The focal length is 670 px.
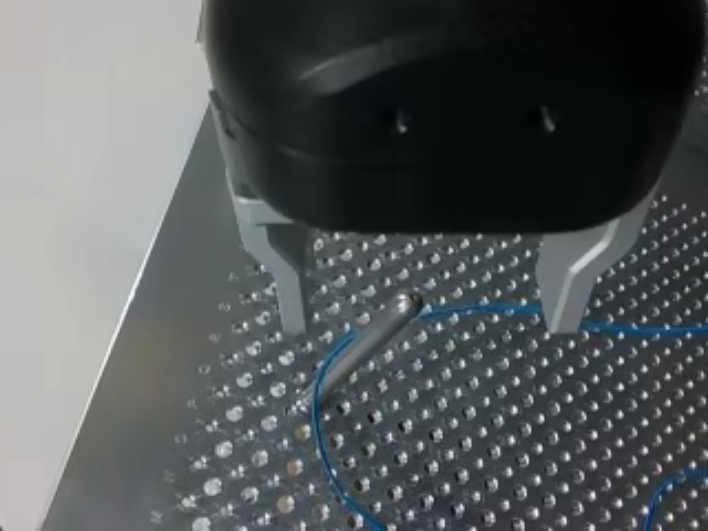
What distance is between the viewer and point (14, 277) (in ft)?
1.219

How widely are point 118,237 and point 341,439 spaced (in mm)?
175

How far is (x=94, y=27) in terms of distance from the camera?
458 millimetres

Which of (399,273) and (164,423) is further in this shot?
(399,273)

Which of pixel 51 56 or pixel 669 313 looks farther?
pixel 669 313

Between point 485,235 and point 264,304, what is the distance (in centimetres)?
17.2

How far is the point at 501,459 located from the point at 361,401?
0.096 meters

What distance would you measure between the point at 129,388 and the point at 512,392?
9.24 inches

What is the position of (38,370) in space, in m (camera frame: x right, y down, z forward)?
(-0.164, 0.055, 0.356)

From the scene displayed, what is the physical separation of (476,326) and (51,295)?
0.852 feet

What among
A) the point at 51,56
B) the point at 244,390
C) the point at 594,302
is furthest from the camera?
the point at 594,302

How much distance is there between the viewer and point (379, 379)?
1.343 feet

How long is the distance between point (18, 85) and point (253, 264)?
0.178m

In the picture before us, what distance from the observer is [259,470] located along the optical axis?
365mm

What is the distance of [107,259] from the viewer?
0.391 meters

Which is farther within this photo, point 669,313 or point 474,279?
point 669,313

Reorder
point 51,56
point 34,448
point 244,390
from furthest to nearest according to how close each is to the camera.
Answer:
1. point 51,56
2. point 244,390
3. point 34,448

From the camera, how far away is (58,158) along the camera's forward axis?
0.408 meters

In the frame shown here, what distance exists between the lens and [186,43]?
478mm

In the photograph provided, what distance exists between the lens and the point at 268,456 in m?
0.370

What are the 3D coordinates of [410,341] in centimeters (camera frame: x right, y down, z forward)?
(3.6, 4.9, 42.4)

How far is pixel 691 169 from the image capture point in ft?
1.904

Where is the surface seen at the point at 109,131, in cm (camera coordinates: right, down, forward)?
(-15.1, -8.2, 42.5)
